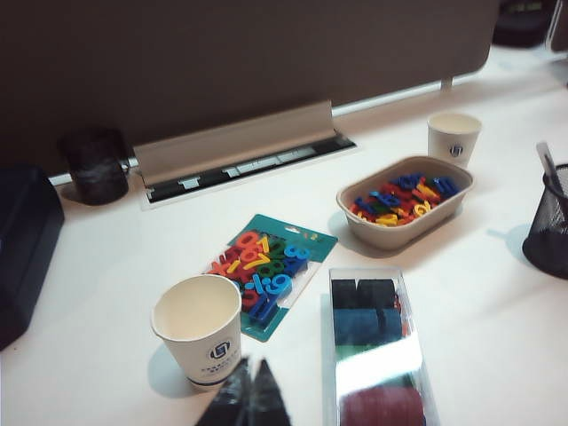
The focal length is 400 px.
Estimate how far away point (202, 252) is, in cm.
52.4
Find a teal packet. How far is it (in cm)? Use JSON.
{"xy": [272, 257], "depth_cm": 48.9}
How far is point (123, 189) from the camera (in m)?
0.653
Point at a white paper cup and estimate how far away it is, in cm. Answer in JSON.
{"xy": [453, 130], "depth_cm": 61.1}
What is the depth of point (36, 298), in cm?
47.3
